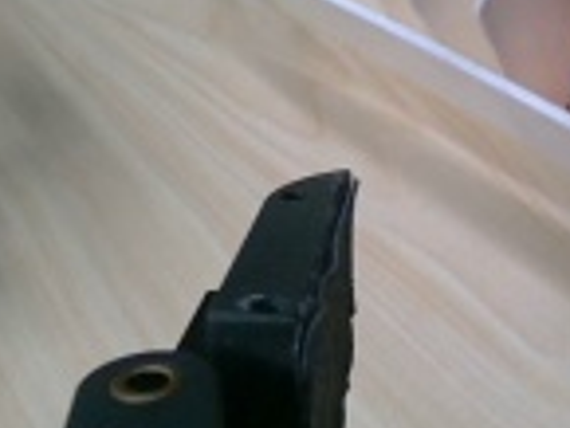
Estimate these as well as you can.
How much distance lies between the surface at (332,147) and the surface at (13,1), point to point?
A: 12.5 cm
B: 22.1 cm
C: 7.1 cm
B
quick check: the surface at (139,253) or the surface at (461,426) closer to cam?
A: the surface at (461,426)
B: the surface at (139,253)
A
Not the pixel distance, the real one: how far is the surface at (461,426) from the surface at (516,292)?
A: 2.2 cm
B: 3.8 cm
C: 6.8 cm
B
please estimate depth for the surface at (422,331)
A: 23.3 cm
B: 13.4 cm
A
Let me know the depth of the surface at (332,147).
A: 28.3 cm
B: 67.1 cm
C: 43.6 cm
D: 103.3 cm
A
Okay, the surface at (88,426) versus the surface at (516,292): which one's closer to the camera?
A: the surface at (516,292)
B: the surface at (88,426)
B
